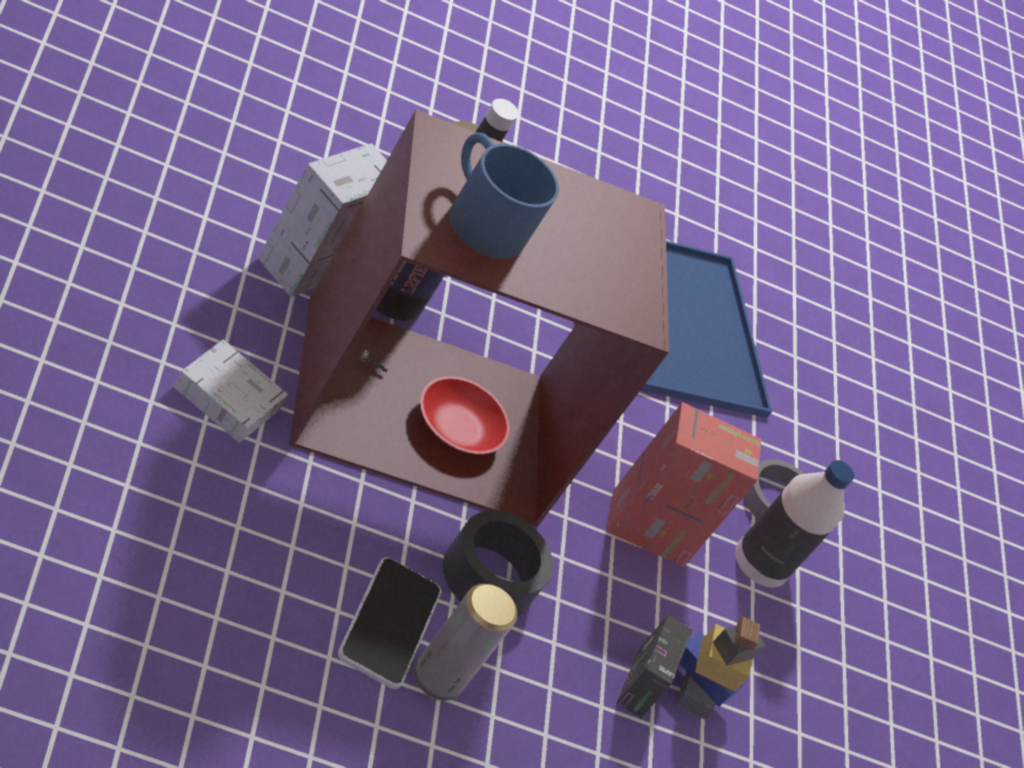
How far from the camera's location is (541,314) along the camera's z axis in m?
2.532

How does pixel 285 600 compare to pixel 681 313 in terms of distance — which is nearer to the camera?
pixel 285 600

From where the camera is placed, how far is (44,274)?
2226mm

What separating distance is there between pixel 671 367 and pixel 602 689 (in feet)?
1.671

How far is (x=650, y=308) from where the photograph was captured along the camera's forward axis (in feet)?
7.023

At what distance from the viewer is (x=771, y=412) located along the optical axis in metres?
2.585

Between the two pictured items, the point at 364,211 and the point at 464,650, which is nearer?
the point at 464,650

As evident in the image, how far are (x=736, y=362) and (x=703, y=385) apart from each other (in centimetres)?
7.7

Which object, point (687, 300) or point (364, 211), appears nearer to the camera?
point (364, 211)

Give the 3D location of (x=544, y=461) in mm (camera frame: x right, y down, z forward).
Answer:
(35, 85, 2339)

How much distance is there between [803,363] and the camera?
2.693 meters

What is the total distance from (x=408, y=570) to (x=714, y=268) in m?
0.747

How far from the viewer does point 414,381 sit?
92.83 inches

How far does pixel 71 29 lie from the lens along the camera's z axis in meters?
2.490

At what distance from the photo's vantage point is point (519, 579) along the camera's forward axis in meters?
2.245

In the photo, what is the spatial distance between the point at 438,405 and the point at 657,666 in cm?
39.2

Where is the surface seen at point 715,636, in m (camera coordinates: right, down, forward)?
(0.210, 0.260, 2.207)

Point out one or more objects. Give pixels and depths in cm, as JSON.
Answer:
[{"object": "mug", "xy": [501, 198], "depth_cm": 203.3}, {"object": "phone", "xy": [390, 623], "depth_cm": 211.9}]
